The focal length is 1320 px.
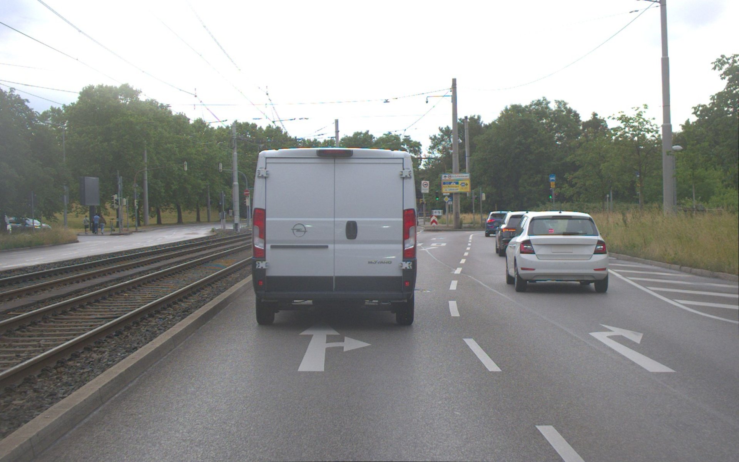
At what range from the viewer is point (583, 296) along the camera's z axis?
2258 cm

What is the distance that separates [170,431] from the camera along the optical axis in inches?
347

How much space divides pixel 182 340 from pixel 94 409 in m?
4.63

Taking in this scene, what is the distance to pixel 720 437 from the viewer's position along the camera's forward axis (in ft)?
29.4

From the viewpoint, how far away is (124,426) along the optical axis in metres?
9.08

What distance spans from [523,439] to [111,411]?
304cm

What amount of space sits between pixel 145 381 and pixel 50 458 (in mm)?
3480

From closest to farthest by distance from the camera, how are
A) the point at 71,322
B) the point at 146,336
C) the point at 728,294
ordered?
the point at 146,336 → the point at 71,322 → the point at 728,294

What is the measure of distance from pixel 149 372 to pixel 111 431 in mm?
2986

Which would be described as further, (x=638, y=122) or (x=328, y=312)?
(x=638, y=122)

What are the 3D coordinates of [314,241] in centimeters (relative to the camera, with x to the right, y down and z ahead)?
(-62, 18, 1544)

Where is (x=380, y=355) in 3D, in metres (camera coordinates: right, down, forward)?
(0.13, 1.31, 13.55)

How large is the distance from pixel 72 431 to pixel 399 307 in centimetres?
731

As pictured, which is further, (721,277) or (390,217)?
(721,277)

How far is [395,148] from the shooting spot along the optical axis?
1547 cm

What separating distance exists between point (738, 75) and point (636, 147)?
19.5m

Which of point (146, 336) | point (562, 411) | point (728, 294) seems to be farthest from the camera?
point (728, 294)

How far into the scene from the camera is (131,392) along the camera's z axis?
34.9 ft

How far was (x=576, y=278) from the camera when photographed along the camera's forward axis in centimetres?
2261

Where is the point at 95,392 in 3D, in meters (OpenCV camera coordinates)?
(-2.03, 1.23, 9.86)

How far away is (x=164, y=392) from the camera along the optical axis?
34.7 feet

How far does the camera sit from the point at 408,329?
16.2 m

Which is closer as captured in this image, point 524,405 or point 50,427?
point 50,427
